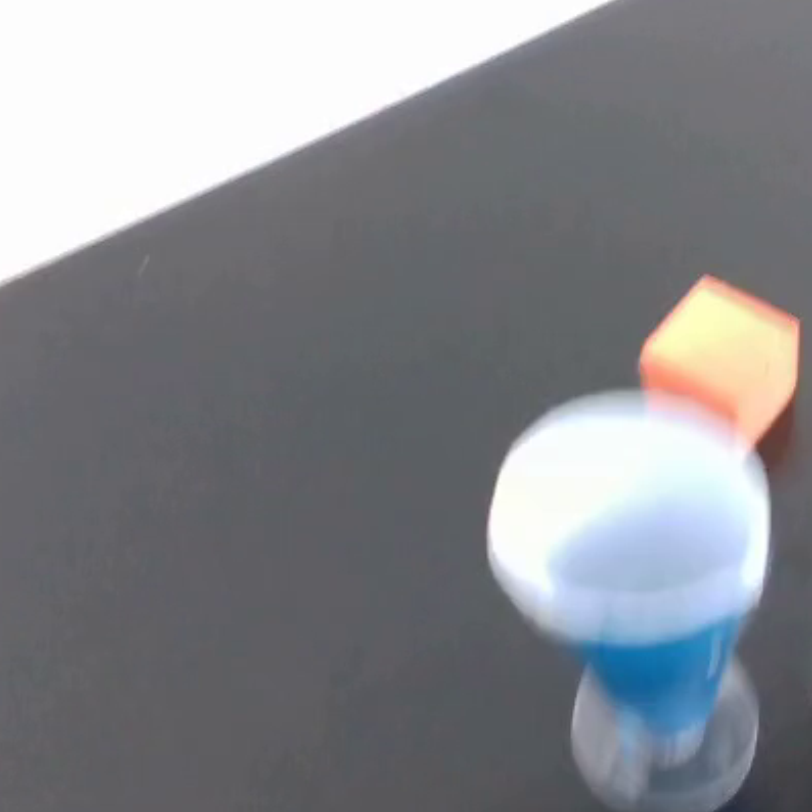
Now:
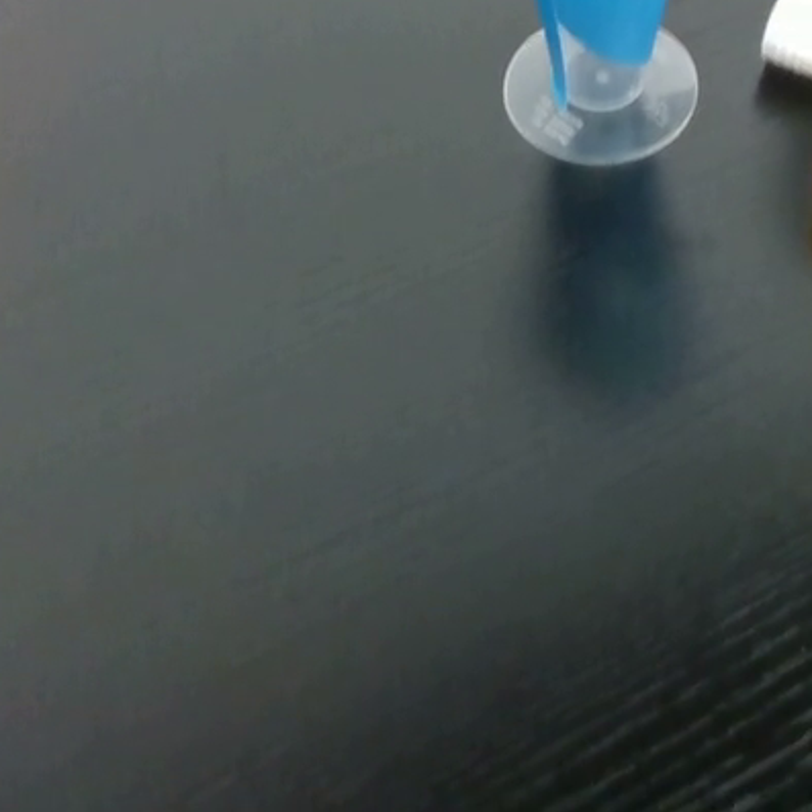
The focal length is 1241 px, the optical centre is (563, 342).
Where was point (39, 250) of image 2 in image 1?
out of view
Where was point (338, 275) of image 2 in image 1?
out of view
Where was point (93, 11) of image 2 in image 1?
[189, 649]
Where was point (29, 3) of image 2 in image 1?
[132, 642]
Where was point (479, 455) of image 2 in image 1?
out of view
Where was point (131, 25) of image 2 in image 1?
[224, 665]
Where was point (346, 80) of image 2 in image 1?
[423, 724]
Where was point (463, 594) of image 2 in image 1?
out of view
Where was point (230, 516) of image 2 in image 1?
out of view
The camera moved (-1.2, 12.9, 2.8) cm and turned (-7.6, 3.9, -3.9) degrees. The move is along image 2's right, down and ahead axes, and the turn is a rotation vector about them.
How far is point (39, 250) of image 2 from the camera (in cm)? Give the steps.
In image 1: out of view, so can't triangulate
Depth ≈ 30.8 cm
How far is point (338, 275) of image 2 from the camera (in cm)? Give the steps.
In image 1: out of view, so can't triangulate
Depth ≈ 30.1 cm
